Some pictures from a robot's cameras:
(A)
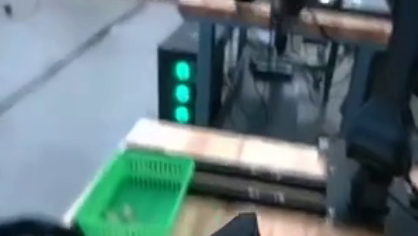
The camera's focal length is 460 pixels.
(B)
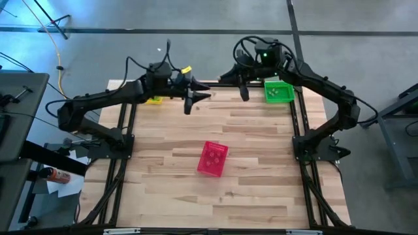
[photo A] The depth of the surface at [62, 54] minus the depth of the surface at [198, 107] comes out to one hundred fifty-five centimetres.
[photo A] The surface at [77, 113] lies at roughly two hundred sixty-five centimetres from the camera.
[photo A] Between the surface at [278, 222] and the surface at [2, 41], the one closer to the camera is the surface at [278, 222].
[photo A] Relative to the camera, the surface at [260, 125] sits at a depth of two hundred forty-nine centimetres.
